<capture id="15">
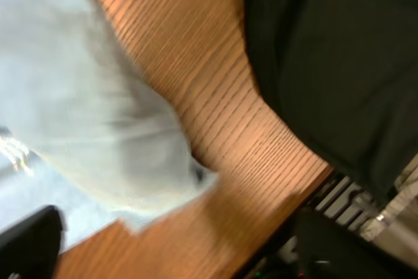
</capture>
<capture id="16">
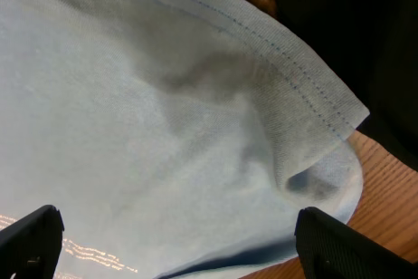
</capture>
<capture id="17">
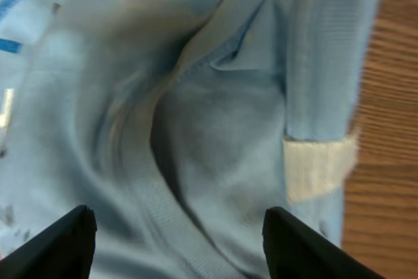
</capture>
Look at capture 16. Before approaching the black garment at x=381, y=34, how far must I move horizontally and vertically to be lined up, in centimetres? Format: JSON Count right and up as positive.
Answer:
{"right_cm": 7.9, "up_cm": 5.2}
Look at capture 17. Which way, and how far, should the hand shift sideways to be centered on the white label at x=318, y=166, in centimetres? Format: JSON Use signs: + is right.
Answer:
{"right_cm": 7.9}
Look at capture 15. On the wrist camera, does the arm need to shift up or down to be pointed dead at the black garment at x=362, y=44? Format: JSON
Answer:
{"estimate": "up"}
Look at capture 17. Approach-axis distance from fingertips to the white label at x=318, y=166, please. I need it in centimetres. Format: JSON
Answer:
{"estimate_cm": 6.7}
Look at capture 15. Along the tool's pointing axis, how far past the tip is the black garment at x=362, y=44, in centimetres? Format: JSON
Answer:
{"estimate_cm": 22.3}
